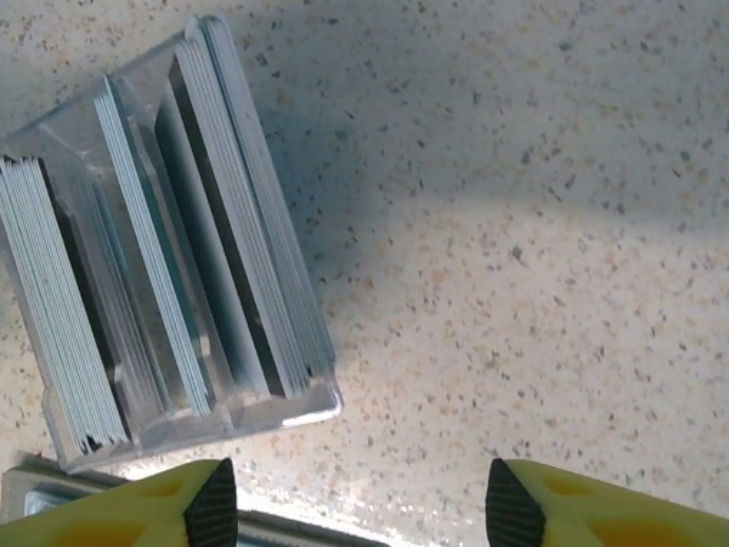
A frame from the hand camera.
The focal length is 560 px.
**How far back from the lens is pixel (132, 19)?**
20.7 centimetres

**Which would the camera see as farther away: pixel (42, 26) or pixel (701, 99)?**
pixel (42, 26)

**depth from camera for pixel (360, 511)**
20.2 centimetres

